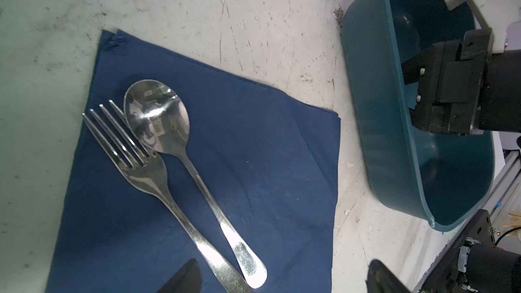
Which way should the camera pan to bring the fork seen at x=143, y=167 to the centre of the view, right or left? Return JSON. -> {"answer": "left"}
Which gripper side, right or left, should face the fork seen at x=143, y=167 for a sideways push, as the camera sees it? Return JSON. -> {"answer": "left"}
